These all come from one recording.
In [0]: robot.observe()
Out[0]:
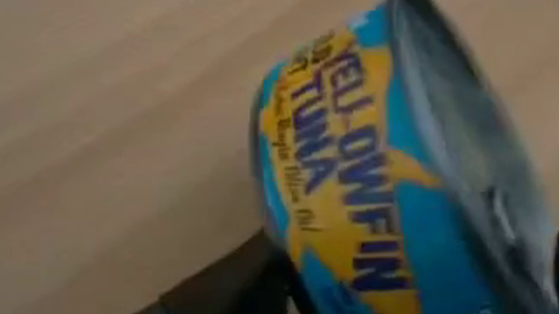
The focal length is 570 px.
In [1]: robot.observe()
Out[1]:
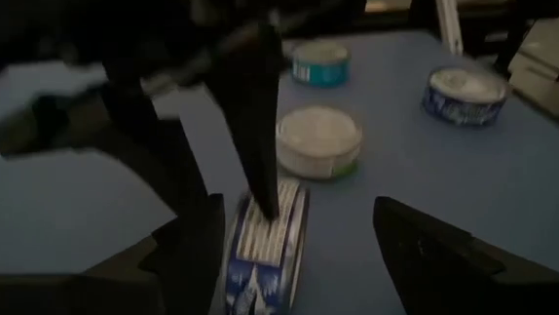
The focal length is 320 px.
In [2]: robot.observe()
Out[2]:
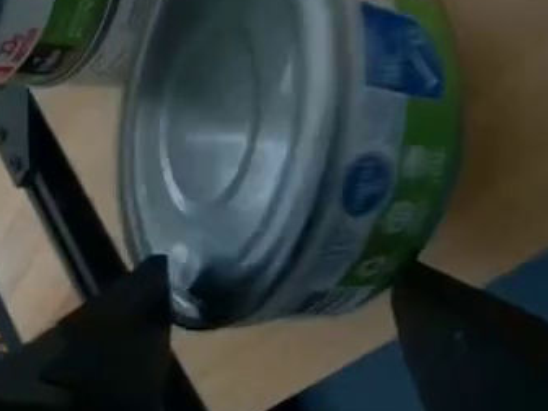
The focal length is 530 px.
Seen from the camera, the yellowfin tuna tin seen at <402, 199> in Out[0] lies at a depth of 3.1 in.
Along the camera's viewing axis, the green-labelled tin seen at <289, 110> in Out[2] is 3.3 in out.
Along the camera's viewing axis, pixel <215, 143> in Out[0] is 6.3 in out.
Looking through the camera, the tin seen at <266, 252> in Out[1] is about 6.2 in away.
